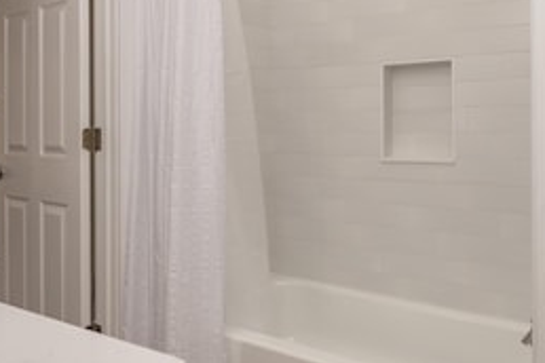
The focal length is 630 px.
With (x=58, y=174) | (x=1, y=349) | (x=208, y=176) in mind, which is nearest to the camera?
(x=1, y=349)

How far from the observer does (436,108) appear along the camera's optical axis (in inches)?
97.0

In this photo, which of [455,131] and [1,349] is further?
[455,131]

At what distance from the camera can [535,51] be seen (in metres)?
1.38

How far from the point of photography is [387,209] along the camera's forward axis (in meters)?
2.62

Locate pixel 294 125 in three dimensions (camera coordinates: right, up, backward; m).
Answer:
(0.11, 0.27, -2.91)

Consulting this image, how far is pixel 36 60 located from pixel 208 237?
45.2 inches

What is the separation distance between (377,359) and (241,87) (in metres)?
1.23

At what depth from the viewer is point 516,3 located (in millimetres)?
2175

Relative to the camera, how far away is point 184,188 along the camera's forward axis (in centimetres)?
218

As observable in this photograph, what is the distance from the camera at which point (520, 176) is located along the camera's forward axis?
2.23m

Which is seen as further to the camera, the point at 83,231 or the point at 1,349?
the point at 83,231

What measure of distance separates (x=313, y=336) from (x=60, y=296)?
1.05m

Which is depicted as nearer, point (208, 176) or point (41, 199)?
point (208, 176)

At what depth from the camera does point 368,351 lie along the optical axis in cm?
264

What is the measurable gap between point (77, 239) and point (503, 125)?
167 cm

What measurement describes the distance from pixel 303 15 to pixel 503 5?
955 millimetres

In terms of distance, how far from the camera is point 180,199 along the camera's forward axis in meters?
2.18

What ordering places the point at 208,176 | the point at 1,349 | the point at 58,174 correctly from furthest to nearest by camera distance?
the point at 58,174 > the point at 208,176 > the point at 1,349

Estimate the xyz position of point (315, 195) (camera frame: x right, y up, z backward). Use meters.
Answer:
(0.21, -0.05, -2.86)

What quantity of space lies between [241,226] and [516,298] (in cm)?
105

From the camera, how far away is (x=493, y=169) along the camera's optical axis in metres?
2.30

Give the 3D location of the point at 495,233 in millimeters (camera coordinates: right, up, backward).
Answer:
(843, -190, -2316)
